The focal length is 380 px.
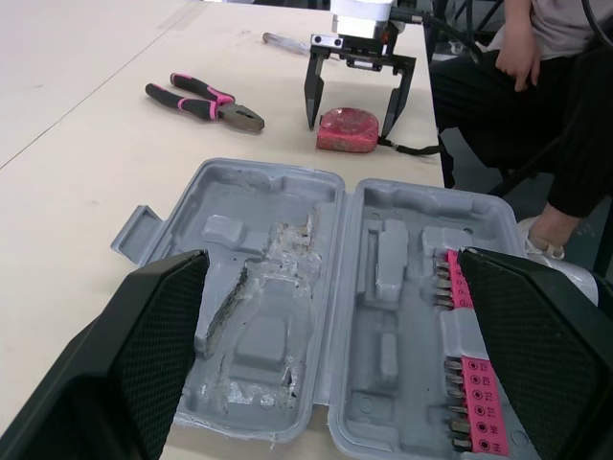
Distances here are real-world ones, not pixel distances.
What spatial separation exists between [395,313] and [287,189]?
134mm

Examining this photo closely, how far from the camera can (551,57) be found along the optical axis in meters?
0.90

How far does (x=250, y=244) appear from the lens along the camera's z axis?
259mm

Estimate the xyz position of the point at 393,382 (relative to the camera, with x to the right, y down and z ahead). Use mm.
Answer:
(46, 80, 199)

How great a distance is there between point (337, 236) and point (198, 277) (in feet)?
0.60

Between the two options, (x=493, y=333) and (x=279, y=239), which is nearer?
(x=493, y=333)

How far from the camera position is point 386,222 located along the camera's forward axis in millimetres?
273

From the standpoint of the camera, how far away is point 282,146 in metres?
0.37

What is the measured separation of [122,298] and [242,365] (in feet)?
0.49

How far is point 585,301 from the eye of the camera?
66mm

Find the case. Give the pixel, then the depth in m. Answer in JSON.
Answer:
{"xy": [316, 288], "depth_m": 0.241}

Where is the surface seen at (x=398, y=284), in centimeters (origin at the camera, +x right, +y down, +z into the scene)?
(5.8, 3.2, 23.6)

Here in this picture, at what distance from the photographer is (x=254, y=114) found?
15.23 inches

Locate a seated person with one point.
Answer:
[546,96]

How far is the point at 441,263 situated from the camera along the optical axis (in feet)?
0.83

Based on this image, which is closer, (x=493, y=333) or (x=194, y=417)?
(x=493, y=333)

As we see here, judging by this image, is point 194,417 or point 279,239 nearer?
point 194,417

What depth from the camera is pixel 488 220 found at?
0.29 metres
